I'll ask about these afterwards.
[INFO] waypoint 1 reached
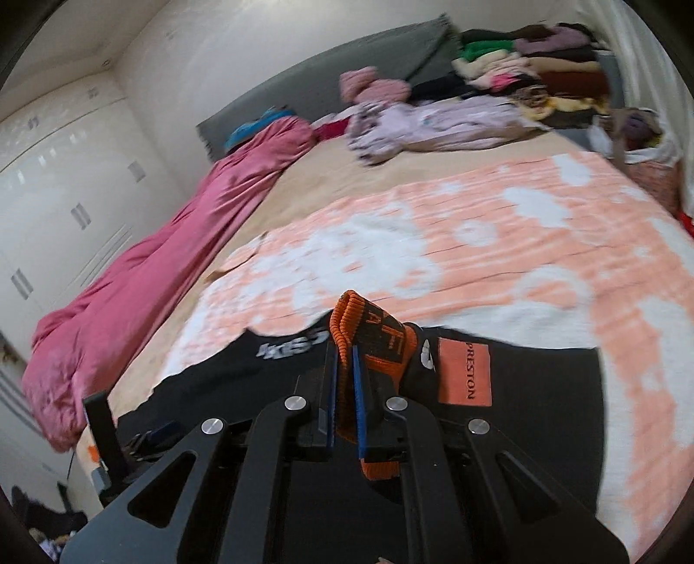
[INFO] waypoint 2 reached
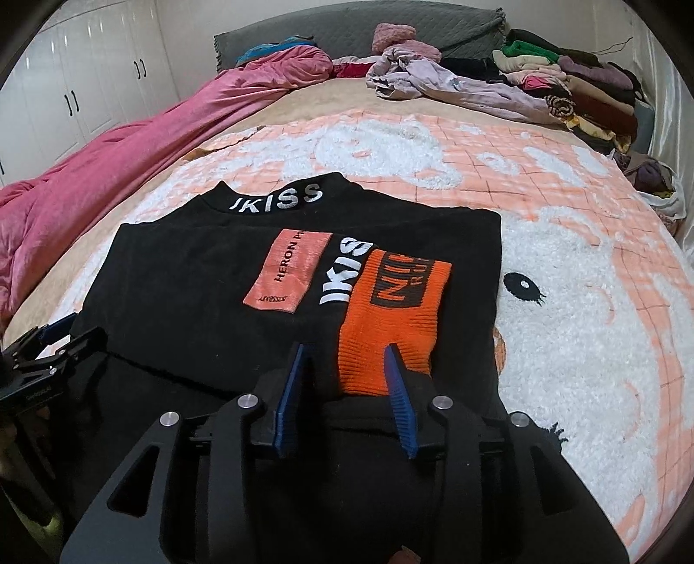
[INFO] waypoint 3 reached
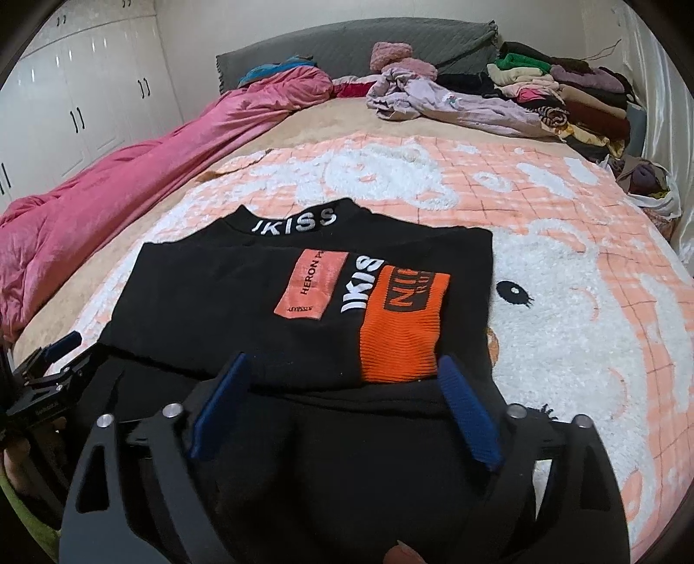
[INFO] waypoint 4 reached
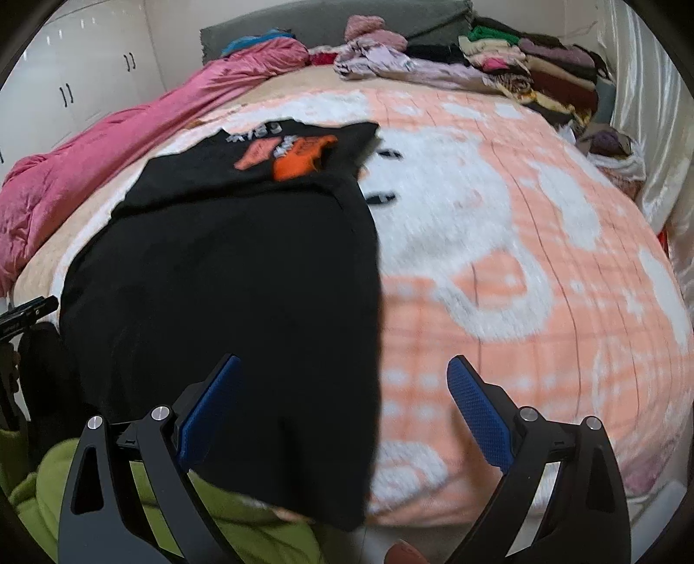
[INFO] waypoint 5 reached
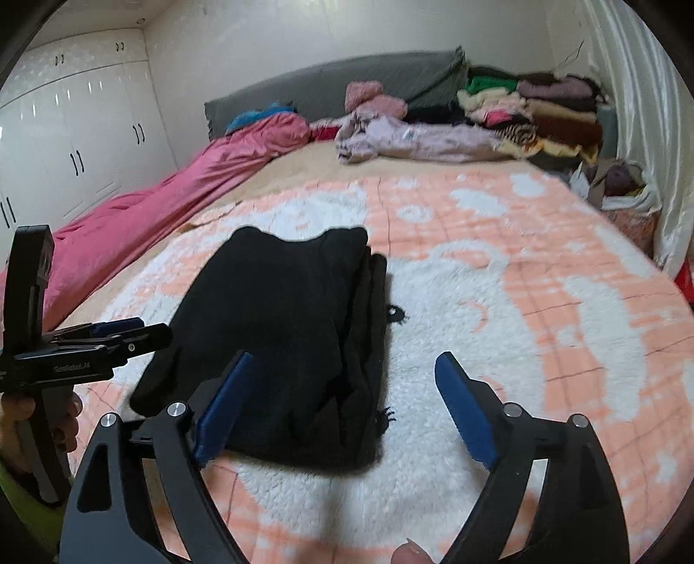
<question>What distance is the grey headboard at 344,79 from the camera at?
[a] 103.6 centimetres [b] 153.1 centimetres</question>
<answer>b</answer>
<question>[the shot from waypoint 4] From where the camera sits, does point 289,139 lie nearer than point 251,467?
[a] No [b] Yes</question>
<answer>a</answer>
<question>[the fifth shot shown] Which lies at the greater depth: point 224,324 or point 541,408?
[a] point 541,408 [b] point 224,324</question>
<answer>b</answer>
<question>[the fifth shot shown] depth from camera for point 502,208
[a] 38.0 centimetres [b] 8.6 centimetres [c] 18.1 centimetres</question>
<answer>a</answer>
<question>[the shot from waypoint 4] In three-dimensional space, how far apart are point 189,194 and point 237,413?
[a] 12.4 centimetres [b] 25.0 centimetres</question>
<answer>b</answer>
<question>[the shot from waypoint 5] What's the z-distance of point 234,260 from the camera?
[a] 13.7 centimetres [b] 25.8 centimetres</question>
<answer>b</answer>
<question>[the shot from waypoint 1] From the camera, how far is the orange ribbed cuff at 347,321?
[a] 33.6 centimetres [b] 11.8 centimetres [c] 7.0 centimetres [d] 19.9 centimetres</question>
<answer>b</answer>
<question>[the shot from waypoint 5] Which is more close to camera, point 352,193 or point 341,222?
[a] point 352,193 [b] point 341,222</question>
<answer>b</answer>
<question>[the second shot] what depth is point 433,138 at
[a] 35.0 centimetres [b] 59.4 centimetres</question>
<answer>a</answer>
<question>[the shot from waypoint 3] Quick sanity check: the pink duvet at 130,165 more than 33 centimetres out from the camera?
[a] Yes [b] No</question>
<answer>a</answer>
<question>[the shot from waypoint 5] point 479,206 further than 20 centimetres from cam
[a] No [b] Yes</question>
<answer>b</answer>
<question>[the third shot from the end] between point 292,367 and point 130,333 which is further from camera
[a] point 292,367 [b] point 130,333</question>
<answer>b</answer>
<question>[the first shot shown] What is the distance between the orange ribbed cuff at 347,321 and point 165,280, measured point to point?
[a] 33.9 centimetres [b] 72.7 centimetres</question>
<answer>b</answer>
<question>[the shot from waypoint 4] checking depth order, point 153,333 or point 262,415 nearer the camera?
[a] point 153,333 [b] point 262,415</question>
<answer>b</answer>
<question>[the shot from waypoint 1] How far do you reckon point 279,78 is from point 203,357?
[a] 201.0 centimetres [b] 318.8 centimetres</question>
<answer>a</answer>
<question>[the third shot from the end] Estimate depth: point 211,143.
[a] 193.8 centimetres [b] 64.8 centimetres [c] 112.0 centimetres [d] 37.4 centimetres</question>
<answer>b</answer>
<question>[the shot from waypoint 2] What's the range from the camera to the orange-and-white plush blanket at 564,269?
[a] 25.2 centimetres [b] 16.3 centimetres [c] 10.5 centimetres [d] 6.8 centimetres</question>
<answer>b</answer>
